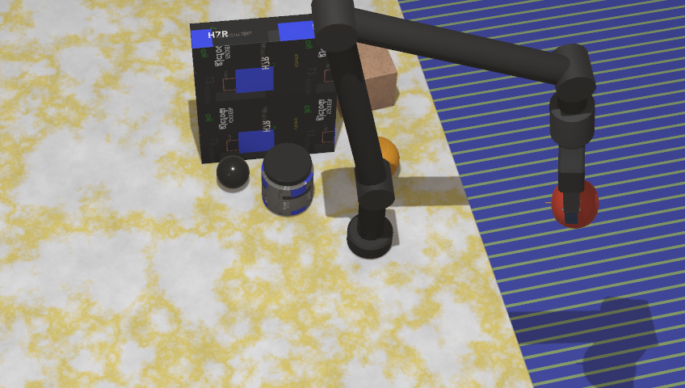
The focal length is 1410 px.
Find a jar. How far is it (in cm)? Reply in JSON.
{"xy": [287, 179], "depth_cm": 230.3}
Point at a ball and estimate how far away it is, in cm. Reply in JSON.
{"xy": [233, 172], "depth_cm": 237.0}
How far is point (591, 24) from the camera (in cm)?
363.7
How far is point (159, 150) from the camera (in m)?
2.454
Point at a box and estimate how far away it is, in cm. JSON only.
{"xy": [262, 87], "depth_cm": 229.1}
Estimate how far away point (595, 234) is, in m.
3.267
